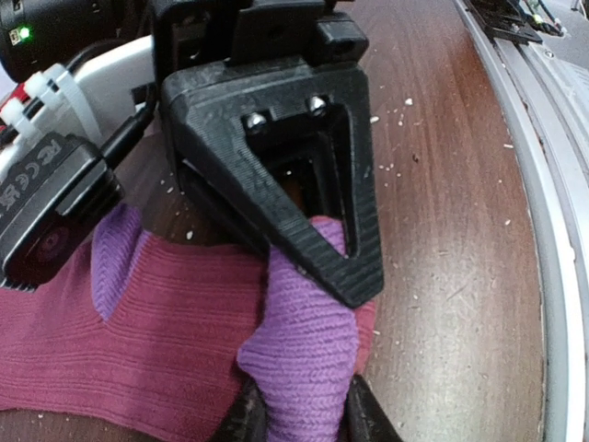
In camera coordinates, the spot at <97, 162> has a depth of 3 in.
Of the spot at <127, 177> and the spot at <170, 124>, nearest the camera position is the spot at <170, 124>.
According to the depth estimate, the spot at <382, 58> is 8 in from the camera.
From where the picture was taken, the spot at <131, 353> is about 4 in away.
